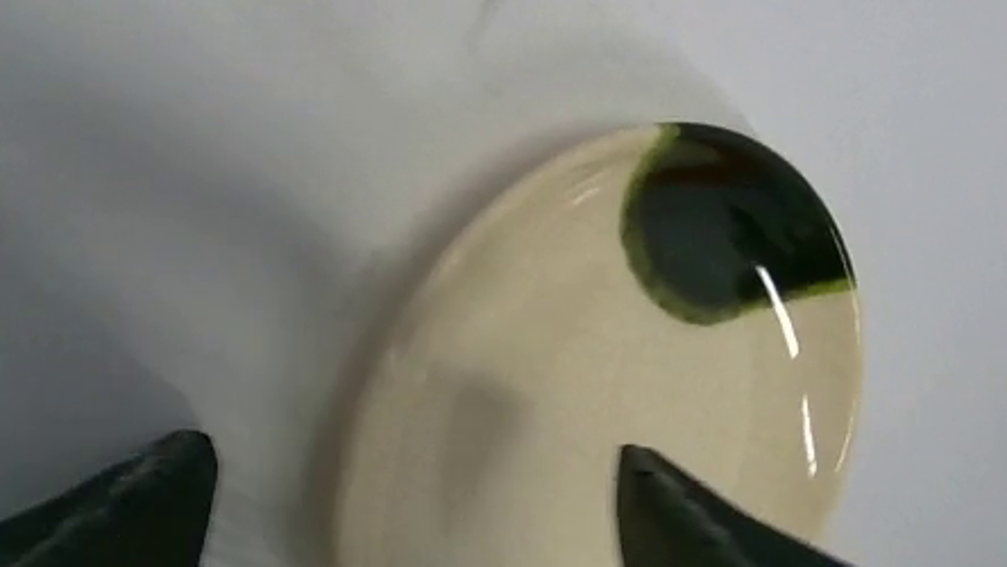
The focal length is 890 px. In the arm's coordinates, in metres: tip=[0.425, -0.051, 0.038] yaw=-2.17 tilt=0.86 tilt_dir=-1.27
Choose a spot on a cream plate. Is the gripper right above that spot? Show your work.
Cream plate: pixel (527, 359)
Spot straight below the gripper: (355, 434)
Offset right in the image ~ 0.038 m
Offset up in the image ~ 0.009 m
Image right, in the arm's axes = (cos(yaw), sin(yaw)) = (cos(-2.17), sin(-2.17)) = (-0.564, -0.826)
Image up, in the arm's axes = (-sin(yaw), cos(yaw)) = (0.826, -0.564)
Move = offset right * image right + offset up * image up = 0.038 * (-0.564, -0.826) + 0.009 * (0.826, -0.564) = (-0.014, -0.036) m
New position = tip + move = (0.425, -0.051) + (-0.014, -0.036) = (0.411, -0.087) m
Length of the move = sqrt((-0.014)**2 + (-0.036)**2) = 0.039 m
Lined up (within 0.02 m)? 0.039 >= 0.02, so no
